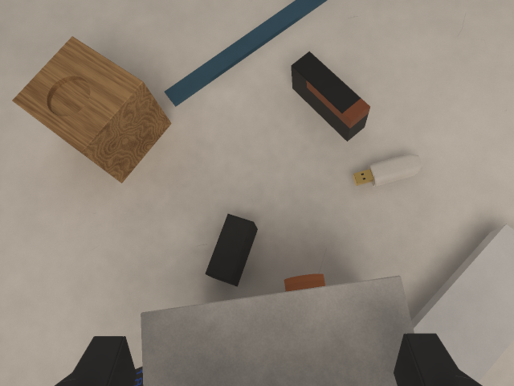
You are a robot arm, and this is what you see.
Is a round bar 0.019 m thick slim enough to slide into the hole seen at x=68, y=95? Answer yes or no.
yes
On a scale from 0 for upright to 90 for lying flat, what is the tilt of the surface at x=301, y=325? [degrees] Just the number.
90
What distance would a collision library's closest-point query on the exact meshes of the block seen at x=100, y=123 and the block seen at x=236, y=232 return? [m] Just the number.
0.091
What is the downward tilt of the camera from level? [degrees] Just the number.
71
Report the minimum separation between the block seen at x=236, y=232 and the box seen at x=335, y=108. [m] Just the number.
0.093
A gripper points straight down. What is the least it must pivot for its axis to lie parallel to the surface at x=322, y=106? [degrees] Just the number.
0
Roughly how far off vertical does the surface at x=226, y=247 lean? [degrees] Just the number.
90
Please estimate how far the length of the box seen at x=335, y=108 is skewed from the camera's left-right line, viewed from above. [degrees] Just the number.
51
